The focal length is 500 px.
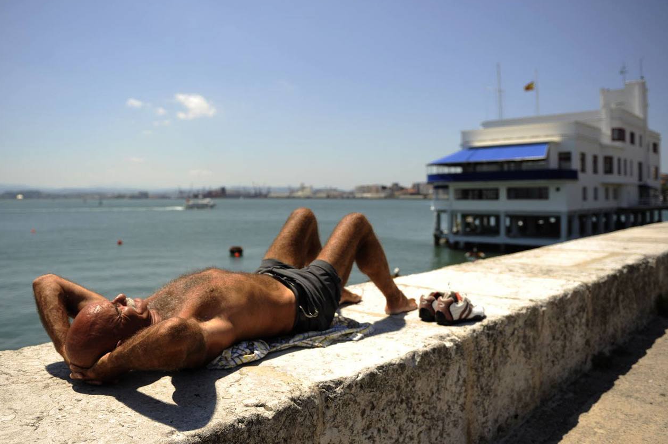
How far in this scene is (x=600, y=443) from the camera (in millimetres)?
2794

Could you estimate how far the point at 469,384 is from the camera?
8.69ft

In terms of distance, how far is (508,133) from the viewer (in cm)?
3880

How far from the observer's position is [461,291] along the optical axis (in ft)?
12.9

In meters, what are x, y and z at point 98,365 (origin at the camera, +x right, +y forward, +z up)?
(-0.94, 2.02, -0.57)

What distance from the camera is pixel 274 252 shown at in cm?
332

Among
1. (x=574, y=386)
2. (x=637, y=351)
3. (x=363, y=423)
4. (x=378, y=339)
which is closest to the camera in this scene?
(x=363, y=423)

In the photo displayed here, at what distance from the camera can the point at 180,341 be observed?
1.96 meters

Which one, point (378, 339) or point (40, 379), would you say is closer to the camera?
point (40, 379)

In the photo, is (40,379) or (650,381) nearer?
(40,379)

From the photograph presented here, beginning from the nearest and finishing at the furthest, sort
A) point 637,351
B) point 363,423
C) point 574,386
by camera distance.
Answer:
1. point 363,423
2. point 574,386
3. point 637,351

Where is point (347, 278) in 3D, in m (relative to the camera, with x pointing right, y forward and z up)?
(0.09, 3.48, -0.39)

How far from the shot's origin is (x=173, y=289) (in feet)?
8.20

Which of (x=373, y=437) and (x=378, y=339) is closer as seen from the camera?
(x=373, y=437)

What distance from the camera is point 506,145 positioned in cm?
3823

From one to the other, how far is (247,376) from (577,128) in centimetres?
3966

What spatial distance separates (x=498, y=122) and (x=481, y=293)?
1621 inches

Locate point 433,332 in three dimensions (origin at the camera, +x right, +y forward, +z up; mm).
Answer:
(541, 2731, -603)

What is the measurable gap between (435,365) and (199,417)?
1.19m

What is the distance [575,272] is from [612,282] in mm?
294

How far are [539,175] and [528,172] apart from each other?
820 millimetres

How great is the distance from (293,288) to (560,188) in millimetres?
36332

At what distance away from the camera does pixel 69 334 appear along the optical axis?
2.06 meters
